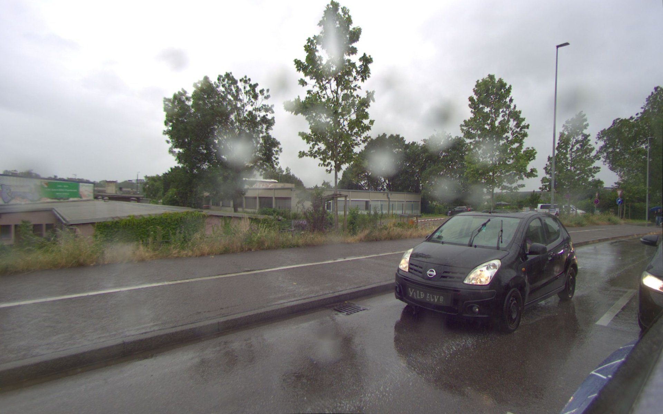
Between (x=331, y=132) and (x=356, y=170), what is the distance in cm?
6678

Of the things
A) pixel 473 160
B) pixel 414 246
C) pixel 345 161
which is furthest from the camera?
pixel 473 160

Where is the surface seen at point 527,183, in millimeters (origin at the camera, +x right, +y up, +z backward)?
(11352, 1092, -19395)

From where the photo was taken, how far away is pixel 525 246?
4.48 m

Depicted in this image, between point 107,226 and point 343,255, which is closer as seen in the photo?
point 343,255

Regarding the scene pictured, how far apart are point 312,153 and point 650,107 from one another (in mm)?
55731

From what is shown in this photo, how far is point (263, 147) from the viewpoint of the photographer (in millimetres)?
35766

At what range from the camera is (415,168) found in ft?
222

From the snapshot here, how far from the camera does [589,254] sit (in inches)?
434

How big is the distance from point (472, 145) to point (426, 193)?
136 ft

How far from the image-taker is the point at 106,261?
22.8 ft

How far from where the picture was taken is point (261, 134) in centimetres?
3841

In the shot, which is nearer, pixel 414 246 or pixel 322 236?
pixel 414 246

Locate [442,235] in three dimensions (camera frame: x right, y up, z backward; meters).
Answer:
(1.91, -0.52, -5.65)

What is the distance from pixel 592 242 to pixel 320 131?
43.2 feet

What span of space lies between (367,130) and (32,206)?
128 feet

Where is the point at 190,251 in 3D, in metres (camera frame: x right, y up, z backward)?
(-3.17, -1.08, -7.98)

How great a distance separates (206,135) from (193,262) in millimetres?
27006

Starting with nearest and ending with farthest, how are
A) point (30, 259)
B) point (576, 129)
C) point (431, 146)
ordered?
point (30, 259) → point (576, 129) → point (431, 146)

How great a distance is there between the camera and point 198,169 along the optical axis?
31.2 metres

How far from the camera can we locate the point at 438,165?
61.8 metres

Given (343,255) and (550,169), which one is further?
(550,169)

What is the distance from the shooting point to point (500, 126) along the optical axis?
20.3 metres
